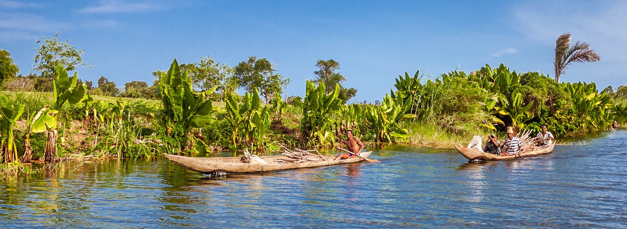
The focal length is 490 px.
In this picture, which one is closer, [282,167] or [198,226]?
[198,226]

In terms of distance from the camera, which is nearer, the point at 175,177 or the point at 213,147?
the point at 175,177

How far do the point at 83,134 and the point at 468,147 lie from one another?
11.2 meters

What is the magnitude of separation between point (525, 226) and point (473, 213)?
2.91 ft

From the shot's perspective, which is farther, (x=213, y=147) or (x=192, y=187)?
(x=213, y=147)

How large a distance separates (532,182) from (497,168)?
2.20 metres

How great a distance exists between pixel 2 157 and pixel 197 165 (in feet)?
15.2

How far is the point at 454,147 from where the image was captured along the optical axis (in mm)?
18843

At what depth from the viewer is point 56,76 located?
11627mm

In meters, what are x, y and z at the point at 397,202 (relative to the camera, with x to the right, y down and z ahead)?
(1.42, 1.49, 8.34)

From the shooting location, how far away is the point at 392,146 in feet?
63.2

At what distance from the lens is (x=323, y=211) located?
7.72m

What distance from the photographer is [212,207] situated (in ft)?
25.5

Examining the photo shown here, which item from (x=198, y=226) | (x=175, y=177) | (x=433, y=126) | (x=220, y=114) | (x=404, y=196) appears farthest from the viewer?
(x=433, y=126)

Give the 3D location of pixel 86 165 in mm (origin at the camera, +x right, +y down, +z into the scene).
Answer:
(-5713, 1277, 12377)

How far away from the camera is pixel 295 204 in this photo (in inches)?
319

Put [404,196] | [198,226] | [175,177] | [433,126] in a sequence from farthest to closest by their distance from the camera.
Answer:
1. [433,126]
2. [175,177]
3. [404,196]
4. [198,226]

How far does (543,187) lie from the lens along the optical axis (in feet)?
32.4

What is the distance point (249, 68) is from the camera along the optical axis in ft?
154

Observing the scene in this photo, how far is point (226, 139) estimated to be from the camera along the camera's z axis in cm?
1667

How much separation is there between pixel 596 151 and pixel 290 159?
11.4 metres

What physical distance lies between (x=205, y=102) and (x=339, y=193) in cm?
617

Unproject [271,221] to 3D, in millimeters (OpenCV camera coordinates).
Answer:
(-602, 1521, 7032)
